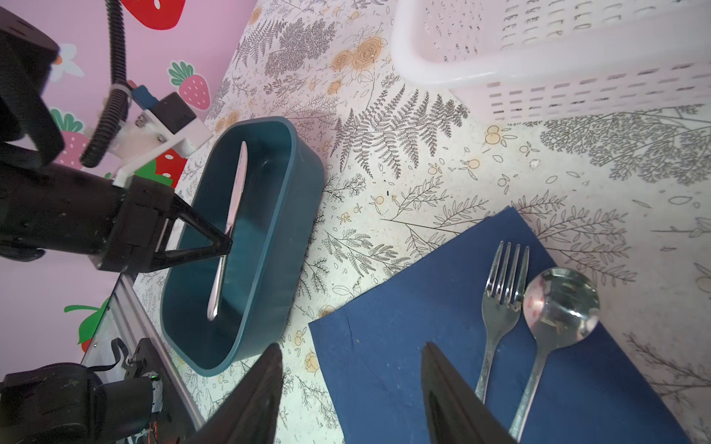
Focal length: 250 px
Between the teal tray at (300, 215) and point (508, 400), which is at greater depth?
The teal tray at (300, 215)
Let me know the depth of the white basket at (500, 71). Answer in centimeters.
~10.9 cm
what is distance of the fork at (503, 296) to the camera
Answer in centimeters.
~17.2 cm
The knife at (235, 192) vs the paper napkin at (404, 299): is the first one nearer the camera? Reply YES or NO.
NO
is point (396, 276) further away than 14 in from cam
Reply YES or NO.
NO
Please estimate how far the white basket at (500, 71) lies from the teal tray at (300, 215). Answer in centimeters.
~19.4 cm
